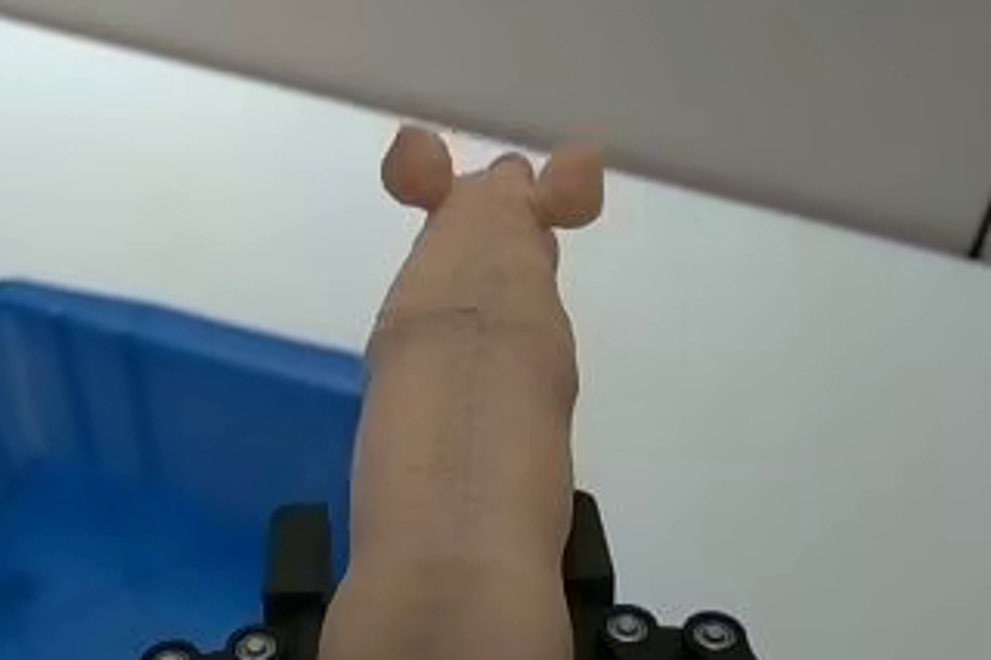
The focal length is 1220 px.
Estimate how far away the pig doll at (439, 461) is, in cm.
15.2
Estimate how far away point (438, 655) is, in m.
0.135
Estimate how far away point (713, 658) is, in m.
0.142
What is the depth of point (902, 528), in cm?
39.2
